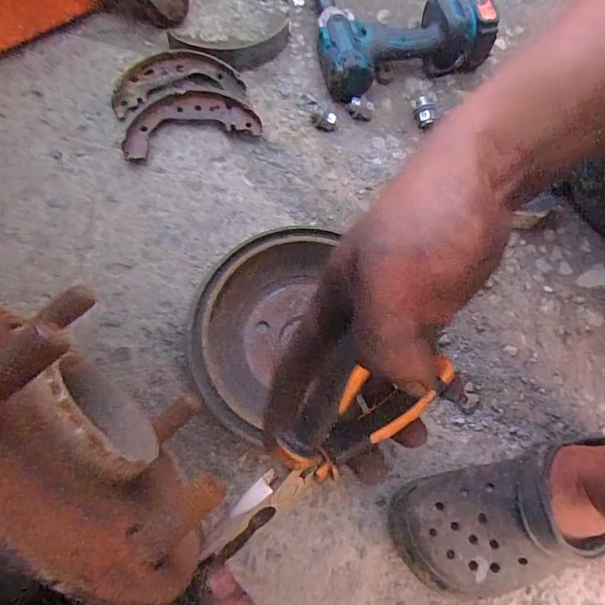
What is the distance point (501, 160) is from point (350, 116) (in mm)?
460

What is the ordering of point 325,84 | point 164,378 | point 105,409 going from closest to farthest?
point 105,409
point 164,378
point 325,84

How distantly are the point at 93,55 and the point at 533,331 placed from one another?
68.4 cm

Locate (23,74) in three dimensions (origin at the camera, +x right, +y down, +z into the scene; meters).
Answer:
(-0.370, -0.302, 0.564)

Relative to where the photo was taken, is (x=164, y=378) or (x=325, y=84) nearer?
(x=164, y=378)

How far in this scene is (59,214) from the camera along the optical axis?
52.2cm

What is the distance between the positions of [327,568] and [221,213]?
412 mm

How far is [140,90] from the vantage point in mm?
556

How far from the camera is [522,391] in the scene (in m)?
0.494

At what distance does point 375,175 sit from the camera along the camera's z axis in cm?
57.4

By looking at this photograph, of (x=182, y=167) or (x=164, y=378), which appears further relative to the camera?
(x=182, y=167)

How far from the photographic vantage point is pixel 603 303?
0.530 metres

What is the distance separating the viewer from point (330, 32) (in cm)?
56.2

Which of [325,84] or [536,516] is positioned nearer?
[536,516]

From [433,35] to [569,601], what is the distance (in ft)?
2.239

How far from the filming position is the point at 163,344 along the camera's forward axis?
0.484m

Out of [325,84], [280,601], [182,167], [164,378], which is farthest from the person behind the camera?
[325,84]

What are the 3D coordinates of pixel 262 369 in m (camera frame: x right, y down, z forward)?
(-0.044, 0.074, 0.468)

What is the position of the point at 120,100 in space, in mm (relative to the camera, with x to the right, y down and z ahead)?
(-236, -263, 552)

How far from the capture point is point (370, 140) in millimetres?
588

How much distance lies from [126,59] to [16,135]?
7.03 inches

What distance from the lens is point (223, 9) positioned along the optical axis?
2.067 ft

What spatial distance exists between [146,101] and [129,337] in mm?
312
